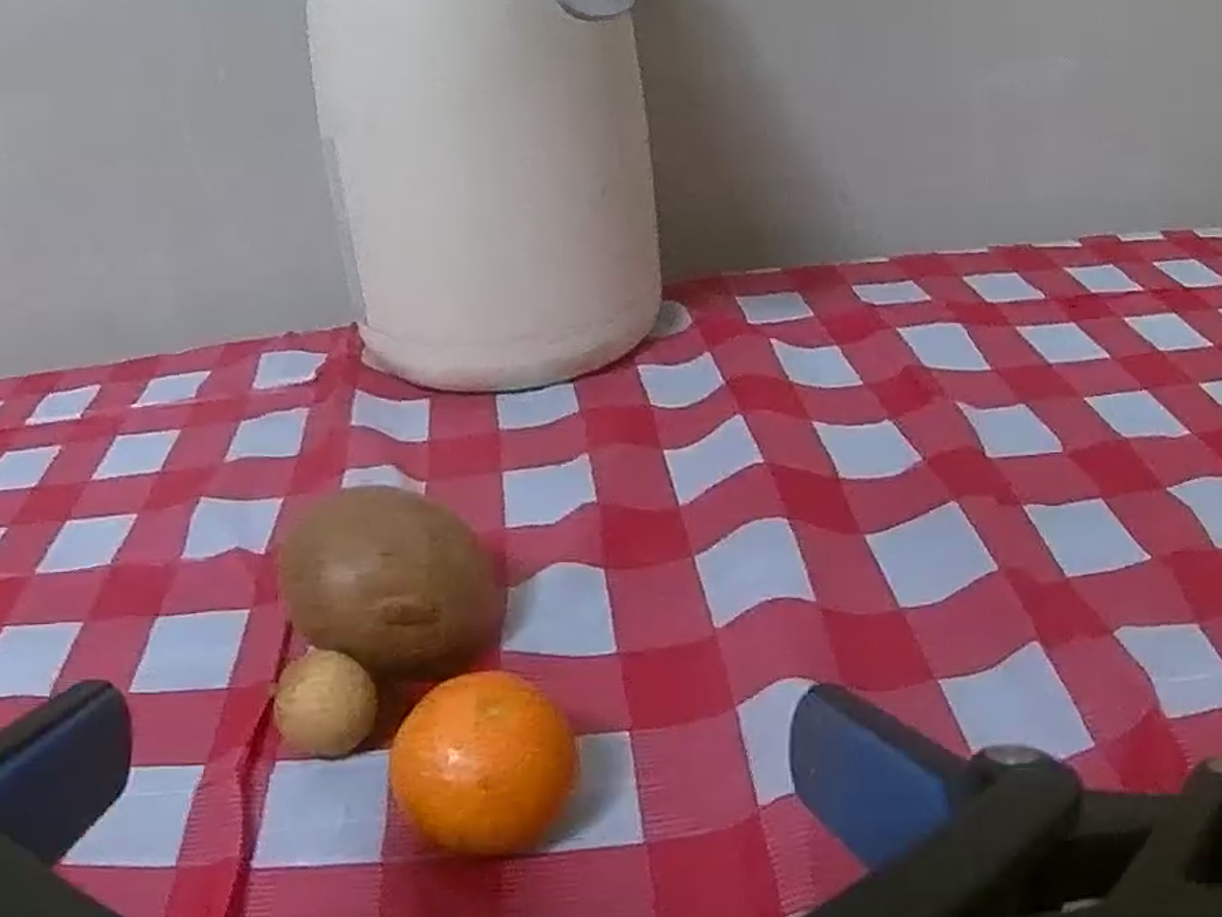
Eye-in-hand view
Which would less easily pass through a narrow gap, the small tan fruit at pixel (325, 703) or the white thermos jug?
the white thermos jug
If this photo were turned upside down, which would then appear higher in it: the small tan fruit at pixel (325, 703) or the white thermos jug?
the small tan fruit
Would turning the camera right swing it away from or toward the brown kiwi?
away from
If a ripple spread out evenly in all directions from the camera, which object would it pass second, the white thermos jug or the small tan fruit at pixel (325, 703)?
the white thermos jug
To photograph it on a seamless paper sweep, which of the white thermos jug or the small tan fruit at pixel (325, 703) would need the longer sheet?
the white thermos jug
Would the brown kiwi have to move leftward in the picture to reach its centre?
no
